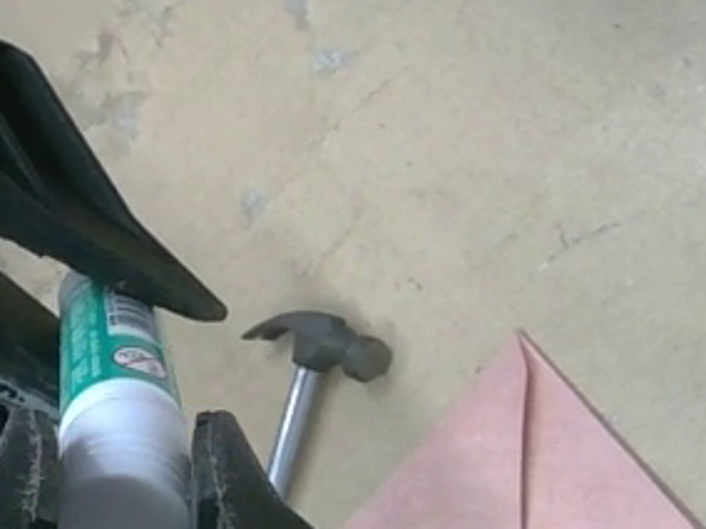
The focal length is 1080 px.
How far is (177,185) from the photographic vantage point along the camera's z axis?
520mm

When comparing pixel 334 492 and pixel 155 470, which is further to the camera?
pixel 334 492

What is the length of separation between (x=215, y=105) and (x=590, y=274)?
0.690ft

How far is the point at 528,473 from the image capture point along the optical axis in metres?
0.375

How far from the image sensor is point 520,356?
384mm

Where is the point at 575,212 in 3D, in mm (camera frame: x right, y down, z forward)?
(71, -17, 381)

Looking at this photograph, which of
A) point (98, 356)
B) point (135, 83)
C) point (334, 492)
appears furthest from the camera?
point (135, 83)

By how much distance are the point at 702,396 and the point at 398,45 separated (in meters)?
0.180

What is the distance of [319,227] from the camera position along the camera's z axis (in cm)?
45.5

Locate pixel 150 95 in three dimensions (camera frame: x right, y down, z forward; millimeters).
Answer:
(-104, -86, 544)

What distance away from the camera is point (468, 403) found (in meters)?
0.394

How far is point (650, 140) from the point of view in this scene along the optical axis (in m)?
0.368

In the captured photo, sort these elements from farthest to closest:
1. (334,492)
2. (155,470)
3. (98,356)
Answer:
(334,492)
(98,356)
(155,470)

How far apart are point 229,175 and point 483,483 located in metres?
0.191

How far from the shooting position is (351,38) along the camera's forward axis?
0.458 metres

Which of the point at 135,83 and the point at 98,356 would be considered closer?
the point at 98,356

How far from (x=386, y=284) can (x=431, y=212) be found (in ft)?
0.107

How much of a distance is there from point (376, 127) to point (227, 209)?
88 millimetres

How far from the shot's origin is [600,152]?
0.378 metres

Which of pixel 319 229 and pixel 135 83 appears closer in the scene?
pixel 319 229

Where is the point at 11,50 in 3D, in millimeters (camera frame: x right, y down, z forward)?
(-72, -45, 219)

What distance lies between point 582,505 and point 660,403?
41 mm

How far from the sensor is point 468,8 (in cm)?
42.2
